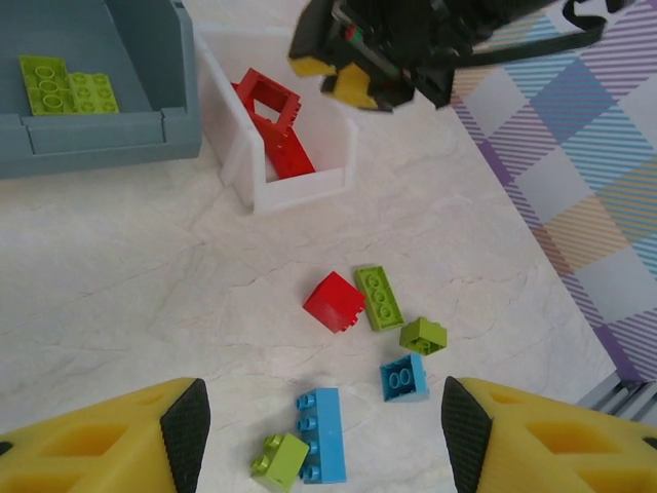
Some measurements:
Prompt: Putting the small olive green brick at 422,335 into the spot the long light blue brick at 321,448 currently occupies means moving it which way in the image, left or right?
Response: Left.

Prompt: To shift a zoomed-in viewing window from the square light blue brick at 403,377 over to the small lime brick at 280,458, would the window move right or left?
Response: Left.

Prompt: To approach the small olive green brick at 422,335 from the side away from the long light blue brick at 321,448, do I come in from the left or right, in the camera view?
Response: Right.

